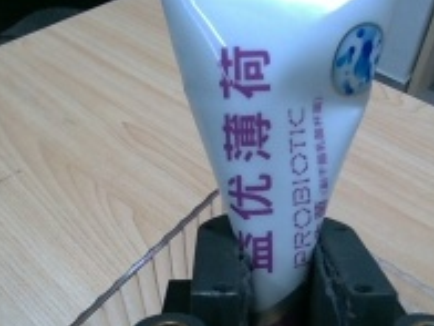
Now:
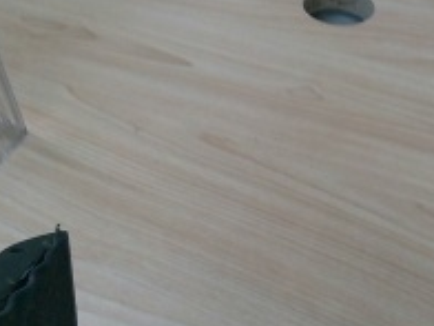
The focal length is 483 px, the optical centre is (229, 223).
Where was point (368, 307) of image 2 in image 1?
out of view
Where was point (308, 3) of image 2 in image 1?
out of view
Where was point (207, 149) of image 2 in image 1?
out of view
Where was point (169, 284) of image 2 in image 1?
out of view
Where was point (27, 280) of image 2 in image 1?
on the gripper
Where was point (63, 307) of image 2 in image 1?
on the gripper
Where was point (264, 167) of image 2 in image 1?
out of view
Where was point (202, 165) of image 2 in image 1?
out of view
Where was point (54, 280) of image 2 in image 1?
on the gripper
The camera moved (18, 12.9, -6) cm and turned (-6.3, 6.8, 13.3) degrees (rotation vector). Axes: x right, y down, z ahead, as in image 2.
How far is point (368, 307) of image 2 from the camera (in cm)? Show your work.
In image 1: out of view, so can't triangulate
Estimated depth ≈ 20.3 cm
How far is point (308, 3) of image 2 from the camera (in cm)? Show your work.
In image 1: out of view, so can't triangulate
Estimated depth ≈ 34.6 cm
